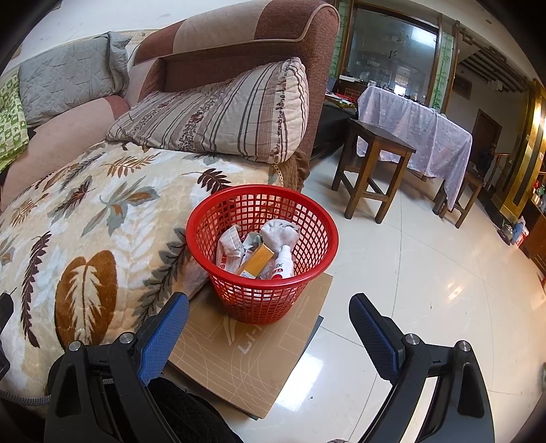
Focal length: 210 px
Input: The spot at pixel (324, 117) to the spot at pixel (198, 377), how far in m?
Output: 1.670 m
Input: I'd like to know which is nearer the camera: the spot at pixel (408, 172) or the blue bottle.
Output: Blue bottle not found
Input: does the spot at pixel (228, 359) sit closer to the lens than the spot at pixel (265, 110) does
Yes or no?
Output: Yes
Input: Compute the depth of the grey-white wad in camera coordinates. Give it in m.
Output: 0.345 m
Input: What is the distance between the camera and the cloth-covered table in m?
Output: 1.102 m
